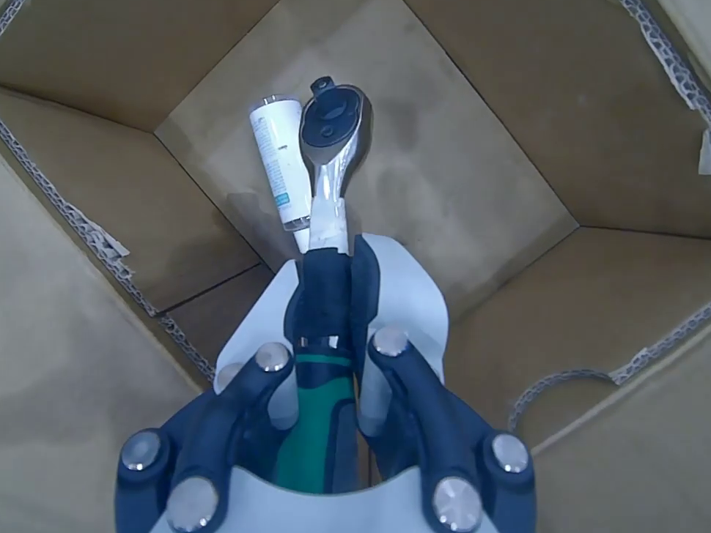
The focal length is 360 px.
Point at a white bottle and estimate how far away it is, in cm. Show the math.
Location: (275, 116)
Opposite edges: (273, 95), (289, 231)
Size in the image = sqrt((289 - 273)^2 + (231 - 95)^2) = 137 px
Physical size ≈ 10.0 cm
Depth = focal length * physical size / size in the image = 360 * 10.0 / 137 = 26.3 cm
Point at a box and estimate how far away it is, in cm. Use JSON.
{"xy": [594, 151], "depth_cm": 19.3}
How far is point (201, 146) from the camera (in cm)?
29.5
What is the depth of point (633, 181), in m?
0.181
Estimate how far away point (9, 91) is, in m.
0.173
